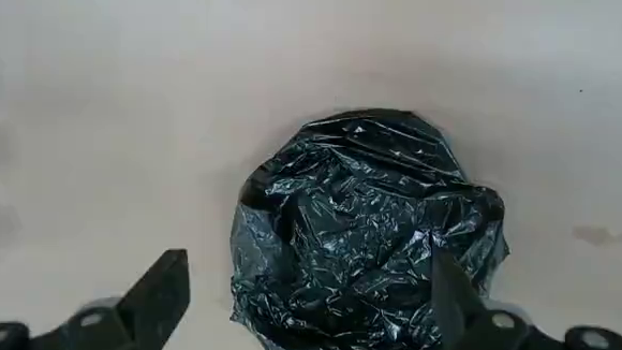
> If the gripper moves 21 cm in the direction it points, is it still short of the bag near x=366, y=224, or not? Write 1 for yes and 0 for no.
1
> How far to the left or right of where the gripper is pointing is the bag near x=366, y=224?
4.1 cm to the right
